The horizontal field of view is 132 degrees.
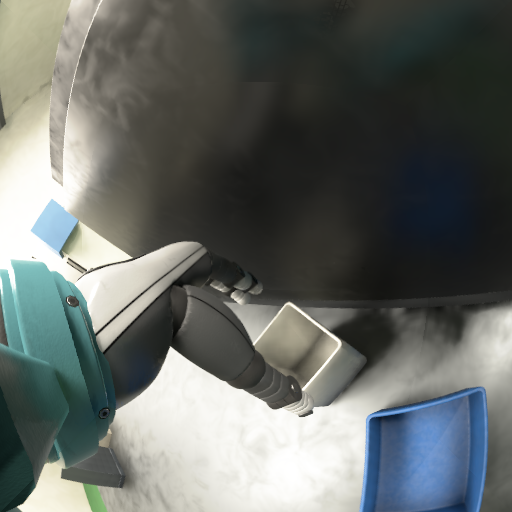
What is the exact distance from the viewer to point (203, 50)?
0.067 m

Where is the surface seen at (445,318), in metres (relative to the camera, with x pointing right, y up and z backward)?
(0.276, -0.091, -0.231)

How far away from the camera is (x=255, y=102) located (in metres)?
0.088

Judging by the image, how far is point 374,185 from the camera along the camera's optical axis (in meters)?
0.107

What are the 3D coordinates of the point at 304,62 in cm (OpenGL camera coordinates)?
(2.0, 7.8, -6.4)

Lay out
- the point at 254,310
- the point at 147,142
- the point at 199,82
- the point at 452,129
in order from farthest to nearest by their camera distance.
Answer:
1. the point at 254,310
2. the point at 147,142
3. the point at 199,82
4. the point at 452,129

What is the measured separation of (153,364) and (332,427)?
1.084 feet

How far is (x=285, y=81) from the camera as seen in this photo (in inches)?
2.93

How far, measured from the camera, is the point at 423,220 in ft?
0.368

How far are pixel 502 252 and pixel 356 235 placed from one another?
130 mm

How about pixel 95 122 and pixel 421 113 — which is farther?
pixel 95 122

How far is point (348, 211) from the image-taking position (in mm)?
132

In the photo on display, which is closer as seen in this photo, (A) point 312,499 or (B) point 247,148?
(B) point 247,148

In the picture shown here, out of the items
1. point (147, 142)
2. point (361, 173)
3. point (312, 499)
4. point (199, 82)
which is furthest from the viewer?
point (312, 499)

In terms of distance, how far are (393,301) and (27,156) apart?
5645mm

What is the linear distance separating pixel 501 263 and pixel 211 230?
27.1 cm

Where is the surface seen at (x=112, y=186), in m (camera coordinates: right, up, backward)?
(-0.150, 0.072, -0.190)

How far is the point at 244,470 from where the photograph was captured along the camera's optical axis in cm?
27.4

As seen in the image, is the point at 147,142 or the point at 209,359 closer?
the point at 209,359

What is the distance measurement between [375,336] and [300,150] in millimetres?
309

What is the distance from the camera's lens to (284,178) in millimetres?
127

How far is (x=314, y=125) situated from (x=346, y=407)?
0.352 m

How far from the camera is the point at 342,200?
12.6cm
